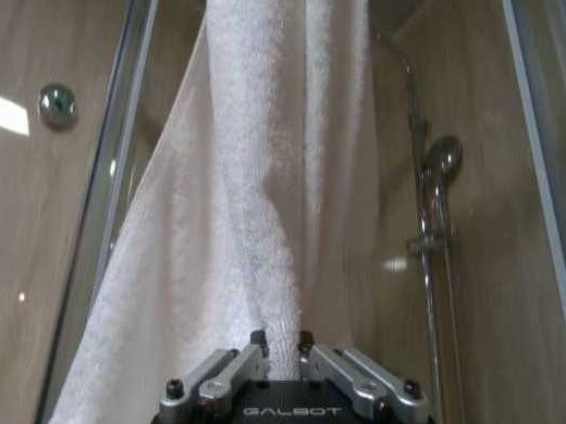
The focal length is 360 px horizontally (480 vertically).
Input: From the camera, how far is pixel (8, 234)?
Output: Estimated at 763mm.
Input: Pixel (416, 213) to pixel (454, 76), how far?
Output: It comes to 319mm.
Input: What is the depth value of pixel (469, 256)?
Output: Approximately 891mm.
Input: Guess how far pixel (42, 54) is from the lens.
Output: Depth: 896mm.
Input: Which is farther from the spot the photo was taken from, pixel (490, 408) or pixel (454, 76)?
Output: Pixel (454, 76) is more distant.
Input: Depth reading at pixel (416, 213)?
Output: Looks like 1065mm.
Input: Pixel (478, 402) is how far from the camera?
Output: About 789mm from the camera.
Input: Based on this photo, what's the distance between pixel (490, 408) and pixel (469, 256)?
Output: Straight line: 262mm.
